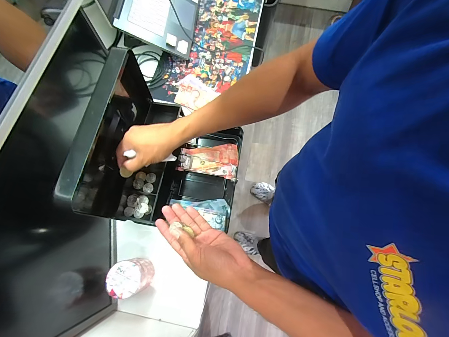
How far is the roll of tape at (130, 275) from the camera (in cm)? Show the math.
Edge pixels: (105, 278), (153, 278)
Actual size: about 10.7 cm
Size in pixels = 153 - 105 = 48 px
Focal length: about 220 px
Depth = focal length * actual size / size in pixels = 220 * 10.7 / 48 = 49.0 cm
